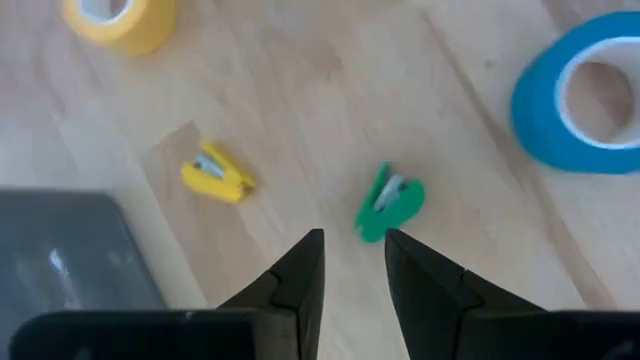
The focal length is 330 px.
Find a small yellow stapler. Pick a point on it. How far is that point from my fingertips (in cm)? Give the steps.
Where the fingertips would meet: pixel (352, 239), depth ≈ 11.0 cm
Small yellow stapler: pixel (214, 178), depth ≈ 17.2 cm
Ahead = object depth - fingertip depth = 17.2 - 11.0 = 6.2 cm
Right of the fingertips ≈ -6.8 cm
Down from the fingertips ≈ -2.1 cm
Total distance = √(ahead² + right² + down²) = √(6.2² + (-6.8)² + (-2.1)²) = 9.4 cm
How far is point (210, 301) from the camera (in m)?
0.195
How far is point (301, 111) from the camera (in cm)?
17.4
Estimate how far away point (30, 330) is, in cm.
3.6
